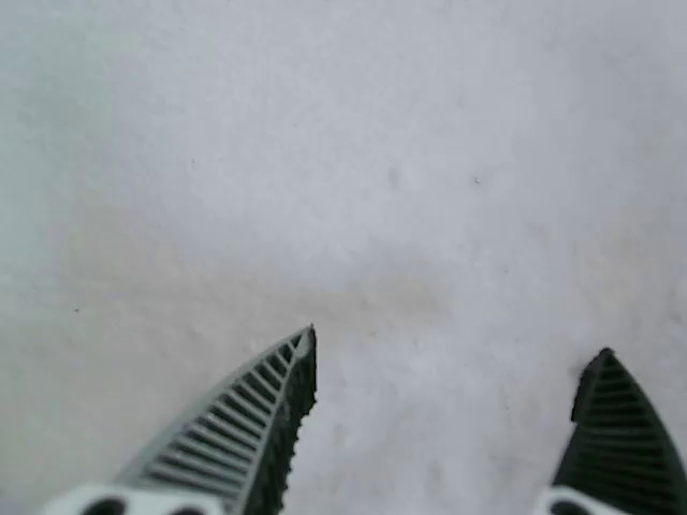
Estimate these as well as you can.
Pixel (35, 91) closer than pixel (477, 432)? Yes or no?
No.

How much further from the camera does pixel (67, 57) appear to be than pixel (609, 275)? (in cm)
Approximately 2.5 cm.

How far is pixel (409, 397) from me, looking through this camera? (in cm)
Approximately 16.2 cm.

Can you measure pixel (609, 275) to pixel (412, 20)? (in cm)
Approximately 11.6 cm.

